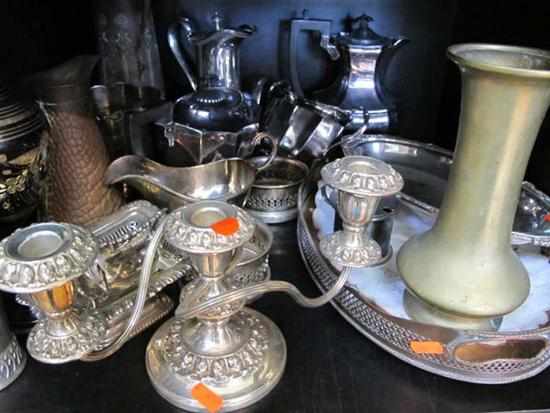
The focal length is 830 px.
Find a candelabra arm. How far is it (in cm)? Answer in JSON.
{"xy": [268, 289], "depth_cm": 68.9}
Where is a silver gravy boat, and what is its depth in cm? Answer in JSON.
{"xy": [187, 180], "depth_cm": 93.6}
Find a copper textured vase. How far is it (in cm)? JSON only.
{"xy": [74, 146], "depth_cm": 84.5}
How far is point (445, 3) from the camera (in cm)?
110.3
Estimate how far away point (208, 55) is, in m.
1.01
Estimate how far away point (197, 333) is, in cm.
76.3
